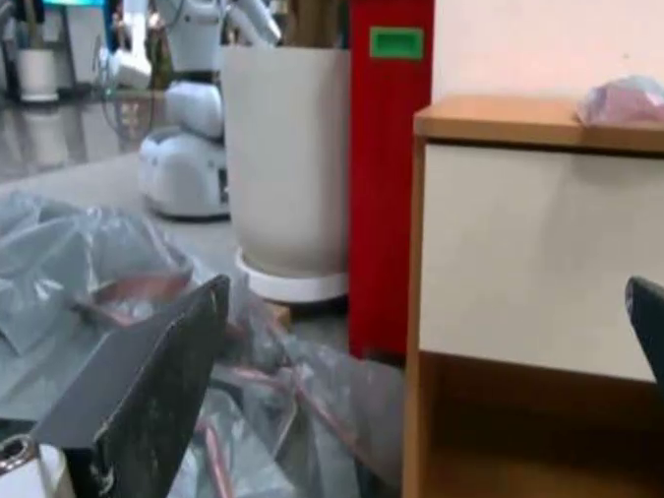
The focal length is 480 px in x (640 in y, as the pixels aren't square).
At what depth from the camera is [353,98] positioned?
927 mm

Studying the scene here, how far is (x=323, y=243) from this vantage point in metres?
1.14

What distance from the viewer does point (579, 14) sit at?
648mm

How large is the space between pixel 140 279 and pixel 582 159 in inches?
22.33

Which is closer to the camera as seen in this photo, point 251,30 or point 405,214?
point 405,214

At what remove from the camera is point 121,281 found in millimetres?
664

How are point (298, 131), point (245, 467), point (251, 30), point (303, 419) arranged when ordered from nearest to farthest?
1. point (245, 467)
2. point (303, 419)
3. point (298, 131)
4. point (251, 30)

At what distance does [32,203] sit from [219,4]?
1687 millimetres

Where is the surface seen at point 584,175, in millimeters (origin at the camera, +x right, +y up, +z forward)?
(203, 45, 373)

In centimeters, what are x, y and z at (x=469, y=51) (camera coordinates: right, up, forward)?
(20.3, 21.8, 70.6)

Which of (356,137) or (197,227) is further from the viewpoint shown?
(197,227)

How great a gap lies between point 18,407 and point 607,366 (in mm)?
574

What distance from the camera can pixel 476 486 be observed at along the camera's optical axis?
24.15 inches

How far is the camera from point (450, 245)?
0.42 metres

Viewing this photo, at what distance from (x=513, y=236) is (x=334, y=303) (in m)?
0.86

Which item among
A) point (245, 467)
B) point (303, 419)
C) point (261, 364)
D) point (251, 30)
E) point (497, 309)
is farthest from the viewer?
point (251, 30)

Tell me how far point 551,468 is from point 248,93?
2.688 feet

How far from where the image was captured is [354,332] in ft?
3.34

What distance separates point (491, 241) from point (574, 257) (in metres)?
0.07

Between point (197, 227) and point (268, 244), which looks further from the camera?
point (197, 227)

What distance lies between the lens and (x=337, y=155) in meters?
1.09

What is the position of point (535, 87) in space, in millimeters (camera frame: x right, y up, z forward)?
(296, 177, 684)

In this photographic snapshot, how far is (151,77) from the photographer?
2143mm
